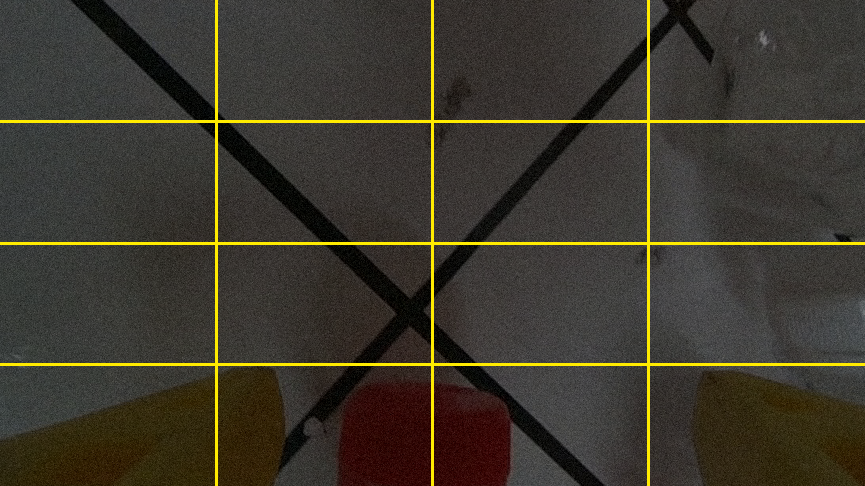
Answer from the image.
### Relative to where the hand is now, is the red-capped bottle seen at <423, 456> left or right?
left

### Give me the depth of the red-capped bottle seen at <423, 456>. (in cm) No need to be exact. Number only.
10

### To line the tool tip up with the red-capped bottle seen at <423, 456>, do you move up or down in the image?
down

